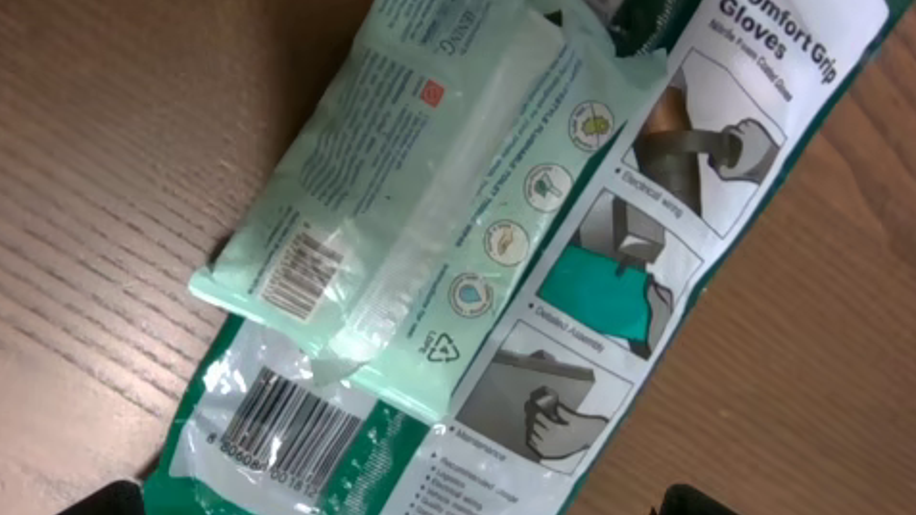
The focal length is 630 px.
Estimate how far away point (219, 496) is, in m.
0.20
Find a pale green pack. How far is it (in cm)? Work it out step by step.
Pixel: (477, 100)
Edge pixels: (324, 98), (542, 238)
Apparent size = √((542 − 324)² + (238 − 98)²) = 259 px
Physical size ≈ 6.9 cm
Distance = focal length × physical size / apparent size = 630 × 6.9 / 259 = 16.8 cm
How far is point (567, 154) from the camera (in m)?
0.16
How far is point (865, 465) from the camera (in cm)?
25.1
